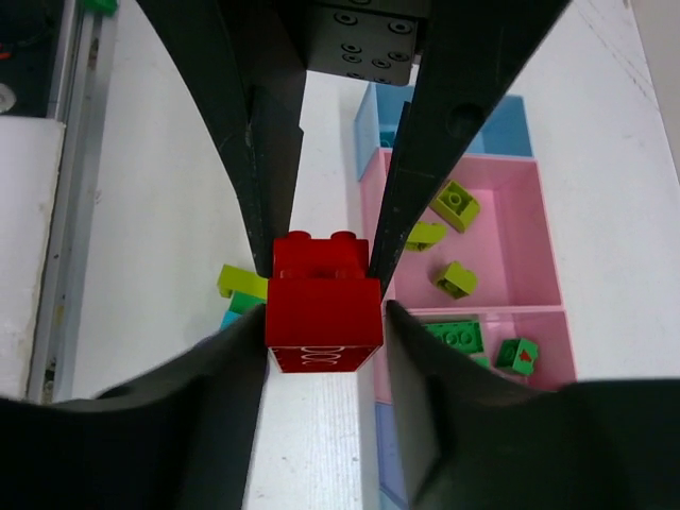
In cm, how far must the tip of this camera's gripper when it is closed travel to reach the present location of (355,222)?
29.3

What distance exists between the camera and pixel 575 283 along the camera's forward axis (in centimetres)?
47.3

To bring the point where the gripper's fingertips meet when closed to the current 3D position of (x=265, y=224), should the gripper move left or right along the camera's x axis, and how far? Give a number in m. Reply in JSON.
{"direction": "left", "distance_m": 0.020}

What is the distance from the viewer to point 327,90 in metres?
0.470

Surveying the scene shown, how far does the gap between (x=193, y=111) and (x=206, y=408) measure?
0.427 m

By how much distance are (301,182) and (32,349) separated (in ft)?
0.922

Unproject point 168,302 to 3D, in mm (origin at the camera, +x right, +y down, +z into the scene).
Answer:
(-157, 40, 379)

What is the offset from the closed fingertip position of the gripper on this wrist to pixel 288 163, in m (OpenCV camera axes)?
(-0.013, -0.052, -0.004)

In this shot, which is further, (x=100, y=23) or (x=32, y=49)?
(x=100, y=23)

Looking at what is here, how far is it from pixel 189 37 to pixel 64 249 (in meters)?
0.357

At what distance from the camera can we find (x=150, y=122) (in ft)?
1.372

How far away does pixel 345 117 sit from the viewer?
1.528 ft

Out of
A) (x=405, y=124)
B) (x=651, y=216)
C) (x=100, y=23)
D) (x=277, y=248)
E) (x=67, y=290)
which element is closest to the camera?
(x=405, y=124)

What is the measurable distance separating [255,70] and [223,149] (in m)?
0.024

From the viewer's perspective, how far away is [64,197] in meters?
0.384

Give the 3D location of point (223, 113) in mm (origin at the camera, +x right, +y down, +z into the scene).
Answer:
(-31, -37, 108)

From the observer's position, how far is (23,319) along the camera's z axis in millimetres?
350

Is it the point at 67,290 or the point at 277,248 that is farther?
the point at 67,290

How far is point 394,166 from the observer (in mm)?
109

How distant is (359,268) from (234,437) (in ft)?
0.237

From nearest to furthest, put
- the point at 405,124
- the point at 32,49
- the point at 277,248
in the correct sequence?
the point at 405,124
the point at 277,248
the point at 32,49

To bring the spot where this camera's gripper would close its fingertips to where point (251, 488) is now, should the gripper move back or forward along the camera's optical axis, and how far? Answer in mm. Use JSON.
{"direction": "back", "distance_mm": 58}

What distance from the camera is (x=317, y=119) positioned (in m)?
0.458

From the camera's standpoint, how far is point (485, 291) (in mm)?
442

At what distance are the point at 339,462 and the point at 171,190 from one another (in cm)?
29.9

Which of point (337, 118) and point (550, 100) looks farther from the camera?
point (550, 100)

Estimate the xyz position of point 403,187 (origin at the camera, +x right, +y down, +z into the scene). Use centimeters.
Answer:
(1.6, -1.9, 11.3)
